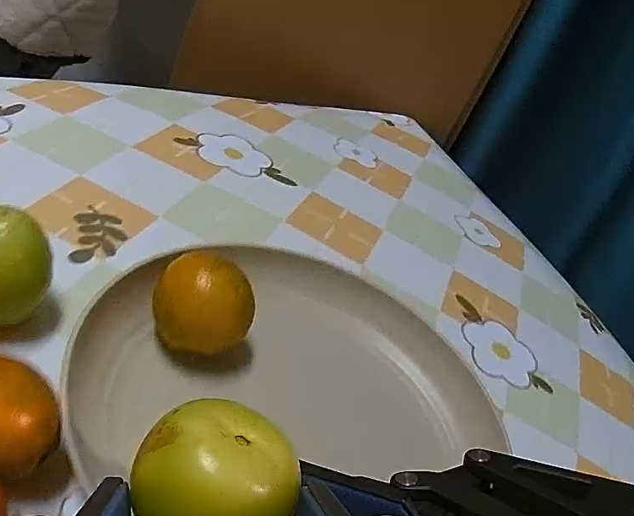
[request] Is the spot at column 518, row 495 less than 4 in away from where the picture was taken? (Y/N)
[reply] N.
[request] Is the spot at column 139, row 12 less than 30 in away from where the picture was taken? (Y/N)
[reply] N.
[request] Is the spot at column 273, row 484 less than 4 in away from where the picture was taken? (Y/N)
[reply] N.
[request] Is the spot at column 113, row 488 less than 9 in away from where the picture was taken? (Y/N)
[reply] Y.
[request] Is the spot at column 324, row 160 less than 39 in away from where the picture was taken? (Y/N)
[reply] Y.
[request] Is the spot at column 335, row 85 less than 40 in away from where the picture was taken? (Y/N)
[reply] Y.
